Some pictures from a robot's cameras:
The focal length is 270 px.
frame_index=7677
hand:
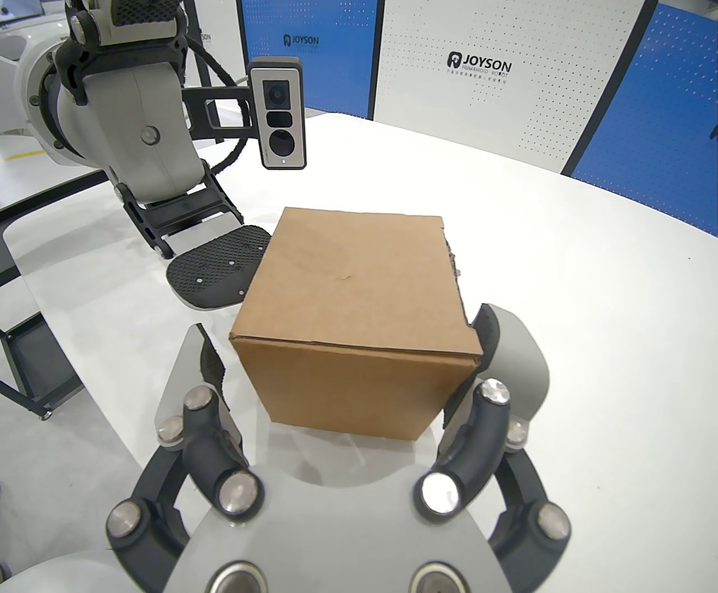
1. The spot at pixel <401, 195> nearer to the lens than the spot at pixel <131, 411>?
no
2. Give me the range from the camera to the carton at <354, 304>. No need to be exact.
~97 millimeters
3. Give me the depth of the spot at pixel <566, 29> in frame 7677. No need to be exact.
~1128 millimeters
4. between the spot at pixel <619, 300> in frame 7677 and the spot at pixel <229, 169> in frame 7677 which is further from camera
the spot at pixel <229, 169> in frame 7677
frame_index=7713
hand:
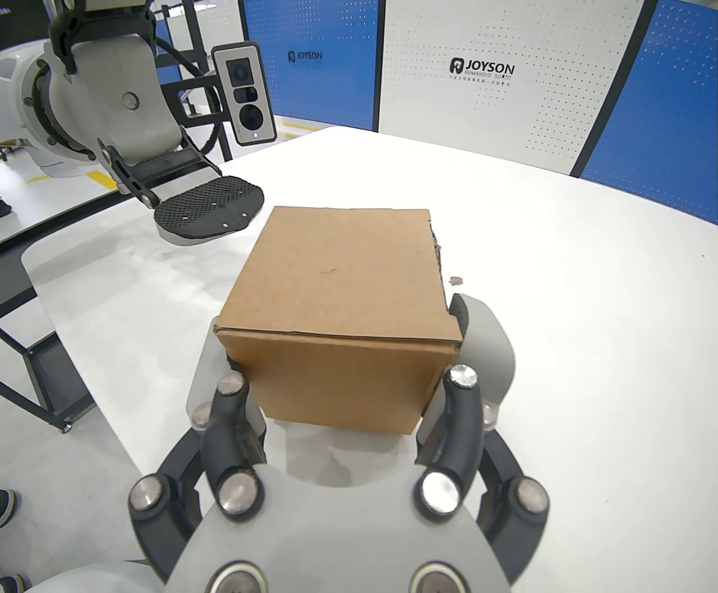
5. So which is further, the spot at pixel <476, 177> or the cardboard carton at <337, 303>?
the spot at pixel <476, 177>
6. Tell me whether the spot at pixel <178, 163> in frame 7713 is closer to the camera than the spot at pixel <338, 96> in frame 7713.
yes
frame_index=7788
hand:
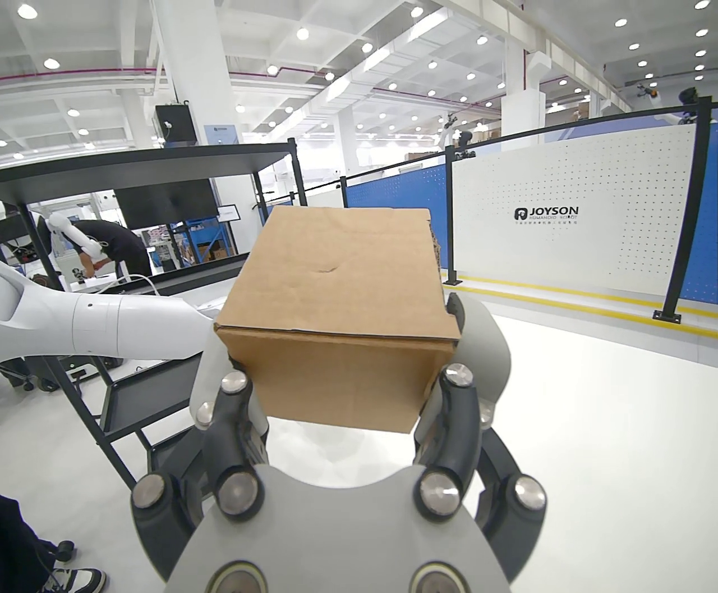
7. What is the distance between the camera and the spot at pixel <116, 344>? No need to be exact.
~320 millimeters
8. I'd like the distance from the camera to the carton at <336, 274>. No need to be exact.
~104 millimeters
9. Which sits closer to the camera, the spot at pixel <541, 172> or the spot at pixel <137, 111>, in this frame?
the spot at pixel <541, 172>
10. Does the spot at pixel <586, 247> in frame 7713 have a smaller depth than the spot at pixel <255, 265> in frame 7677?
no
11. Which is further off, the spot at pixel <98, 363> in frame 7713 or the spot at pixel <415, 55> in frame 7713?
the spot at pixel <415, 55> in frame 7713
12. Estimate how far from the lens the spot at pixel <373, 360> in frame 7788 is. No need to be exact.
~91 millimeters
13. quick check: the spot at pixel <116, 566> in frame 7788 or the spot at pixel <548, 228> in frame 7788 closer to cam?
the spot at pixel <116, 566> in frame 7788
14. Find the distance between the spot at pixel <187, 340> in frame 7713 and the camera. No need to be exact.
~195 millimeters
